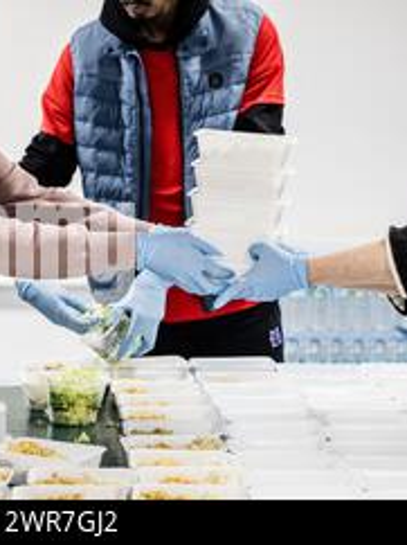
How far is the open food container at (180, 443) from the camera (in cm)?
271.5
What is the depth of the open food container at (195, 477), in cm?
248.6
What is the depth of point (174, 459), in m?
2.600
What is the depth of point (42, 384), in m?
2.959
